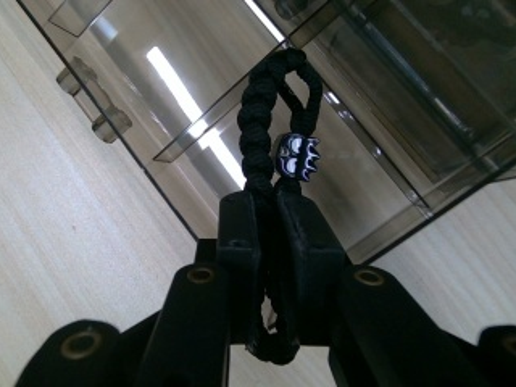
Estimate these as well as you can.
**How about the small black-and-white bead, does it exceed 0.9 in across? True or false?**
False.

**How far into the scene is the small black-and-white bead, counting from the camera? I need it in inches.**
Around 3.8 in.

